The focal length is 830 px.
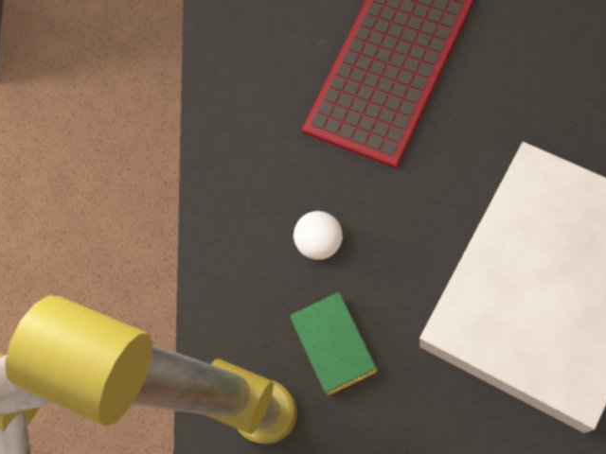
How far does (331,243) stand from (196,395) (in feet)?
1.282

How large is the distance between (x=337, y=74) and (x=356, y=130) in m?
0.081

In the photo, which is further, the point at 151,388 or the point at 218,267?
the point at 218,267

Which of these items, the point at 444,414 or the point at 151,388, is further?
the point at 444,414

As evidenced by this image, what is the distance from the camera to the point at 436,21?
3.481 feet

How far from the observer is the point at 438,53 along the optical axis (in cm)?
105.0

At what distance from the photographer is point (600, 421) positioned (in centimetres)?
90.6

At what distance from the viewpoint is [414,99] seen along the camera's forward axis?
40.64 inches

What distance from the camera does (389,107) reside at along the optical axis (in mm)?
1034

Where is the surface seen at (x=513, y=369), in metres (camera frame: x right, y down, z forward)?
(0.223, 0.151, 0.877)

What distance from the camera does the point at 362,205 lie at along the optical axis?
1.017 m

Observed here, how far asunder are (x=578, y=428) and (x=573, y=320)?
121 millimetres

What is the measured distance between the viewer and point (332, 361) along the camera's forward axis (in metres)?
0.935

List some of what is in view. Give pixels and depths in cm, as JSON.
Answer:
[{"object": "box", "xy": [556, 286], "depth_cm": 89.8}, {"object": "ball", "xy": [317, 235], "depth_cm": 95.5}, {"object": "sponge", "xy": [333, 343], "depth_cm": 94.1}]

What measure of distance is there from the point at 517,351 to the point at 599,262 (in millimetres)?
134

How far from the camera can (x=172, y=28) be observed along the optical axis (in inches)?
75.68

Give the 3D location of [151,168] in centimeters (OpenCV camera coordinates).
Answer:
(-33.1, -12.8, 182.1)
